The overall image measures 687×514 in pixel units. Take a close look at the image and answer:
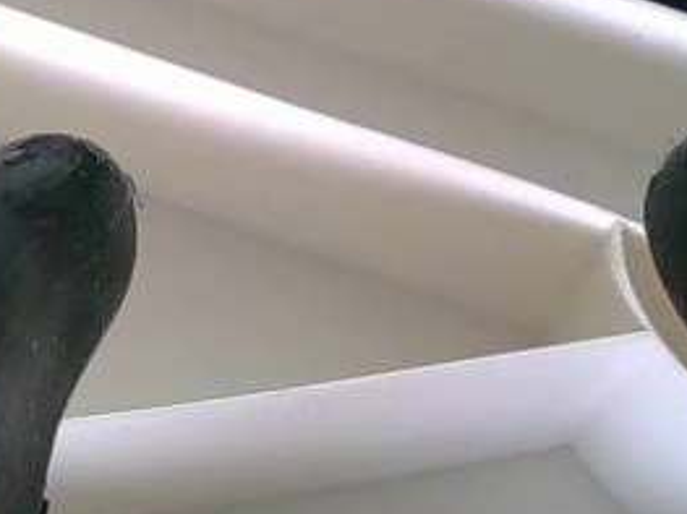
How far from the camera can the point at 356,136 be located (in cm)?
16.4

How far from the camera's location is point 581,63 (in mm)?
198

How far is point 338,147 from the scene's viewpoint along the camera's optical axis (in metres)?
0.163

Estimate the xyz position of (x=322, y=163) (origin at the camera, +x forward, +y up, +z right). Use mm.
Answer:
(164, 15, -3)

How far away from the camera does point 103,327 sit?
0.318 feet

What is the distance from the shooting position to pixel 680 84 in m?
0.196

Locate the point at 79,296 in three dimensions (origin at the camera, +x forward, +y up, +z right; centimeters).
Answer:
(8.8, -0.3, -2.2)

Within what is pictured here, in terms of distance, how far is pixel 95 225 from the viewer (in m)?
0.090

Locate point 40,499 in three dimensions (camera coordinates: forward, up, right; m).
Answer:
(0.083, -0.018, -0.023)

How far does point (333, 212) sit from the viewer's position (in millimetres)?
172

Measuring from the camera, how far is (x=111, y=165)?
0.096 m

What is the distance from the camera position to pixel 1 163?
8.6 cm
